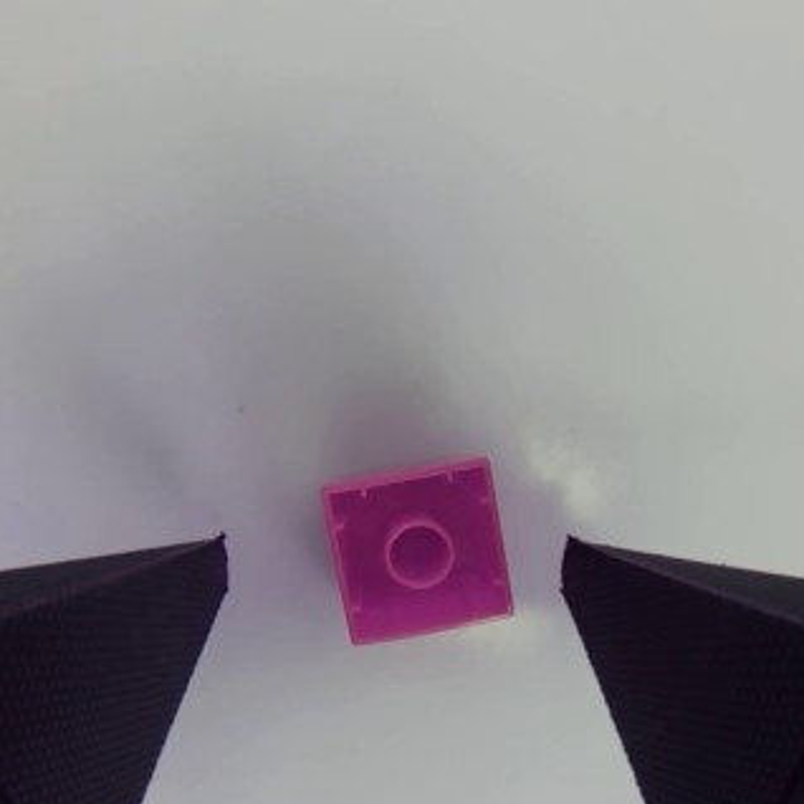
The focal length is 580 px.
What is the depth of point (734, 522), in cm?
12.8
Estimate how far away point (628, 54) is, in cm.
13.3
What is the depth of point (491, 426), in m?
0.127
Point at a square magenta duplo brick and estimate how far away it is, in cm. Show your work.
Position in the image: (410, 519)
Edges: (337, 564), (502, 537)
Size in the image = sqrt((502 - 337)**2 + (564 - 537)**2) = 167 px
Physical size ~ 3.1 cm
Distance from the camera = focal length * physical size / size in the image = 580 * 3.1 / 167 = 10.8 cm
